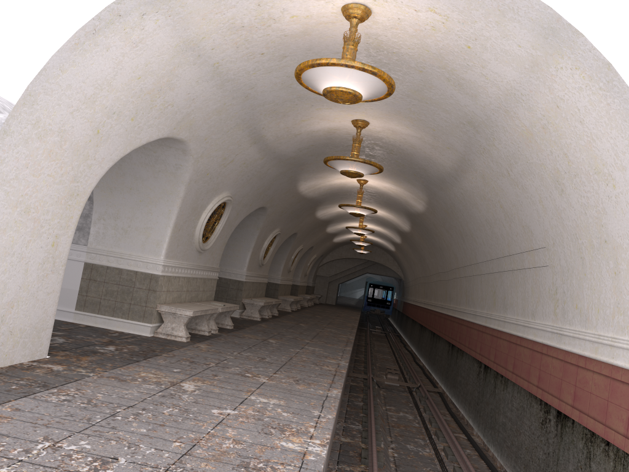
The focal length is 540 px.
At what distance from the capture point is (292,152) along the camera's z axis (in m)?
10.6

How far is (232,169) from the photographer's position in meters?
9.56

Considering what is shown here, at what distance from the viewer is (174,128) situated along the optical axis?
689 cm

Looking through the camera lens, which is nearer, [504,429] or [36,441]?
[36,441]

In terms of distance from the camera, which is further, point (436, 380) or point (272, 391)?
point (436, 380)

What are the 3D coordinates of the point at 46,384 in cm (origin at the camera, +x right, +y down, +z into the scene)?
(-235, 130, 478)

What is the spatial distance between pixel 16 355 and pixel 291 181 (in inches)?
319

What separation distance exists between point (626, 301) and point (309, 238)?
1779 cm

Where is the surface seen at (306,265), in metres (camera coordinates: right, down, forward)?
(-0.41, 1.49, 27.18)

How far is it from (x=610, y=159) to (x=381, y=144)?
18.8 ft

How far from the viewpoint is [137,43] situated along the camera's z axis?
5.07 meters

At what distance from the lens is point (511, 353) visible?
8391 millimetres

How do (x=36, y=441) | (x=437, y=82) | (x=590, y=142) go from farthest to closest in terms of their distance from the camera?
(x=437, y=82) → (x=590, y=142) → (x=36, y=441)

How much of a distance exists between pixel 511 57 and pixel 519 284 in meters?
4.21

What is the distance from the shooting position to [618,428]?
15.6ft

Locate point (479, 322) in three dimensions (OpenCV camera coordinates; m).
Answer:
(3.28, 1.73, 10.84)

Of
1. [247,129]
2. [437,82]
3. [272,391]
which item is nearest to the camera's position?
[272,391]

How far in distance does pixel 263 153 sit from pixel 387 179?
13.6ft

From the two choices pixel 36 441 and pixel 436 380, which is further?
pixel 436 380

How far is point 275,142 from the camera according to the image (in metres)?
9.61

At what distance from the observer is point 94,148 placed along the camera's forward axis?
5.73m

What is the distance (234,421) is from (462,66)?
424 cm

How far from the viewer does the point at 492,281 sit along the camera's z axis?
10.1 m
